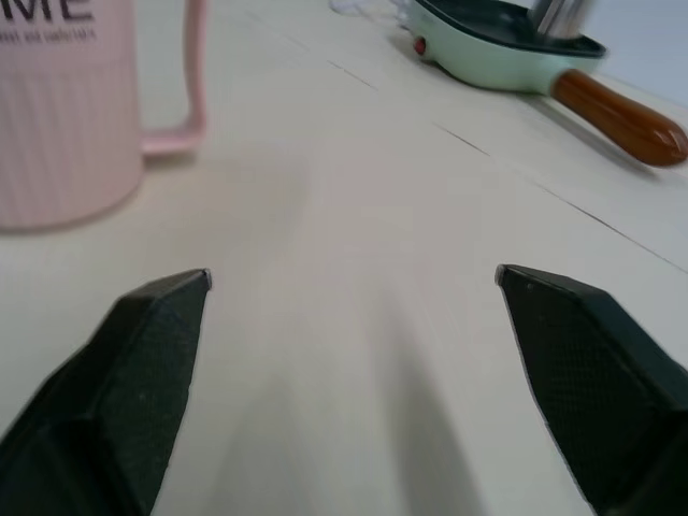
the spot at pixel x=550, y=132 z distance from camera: 13.5 inches
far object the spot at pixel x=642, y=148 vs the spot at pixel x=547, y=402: the spot at pixel x=642, y=148
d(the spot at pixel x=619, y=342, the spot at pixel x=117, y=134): 6.7 inches
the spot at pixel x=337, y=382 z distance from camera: 5.3 inches
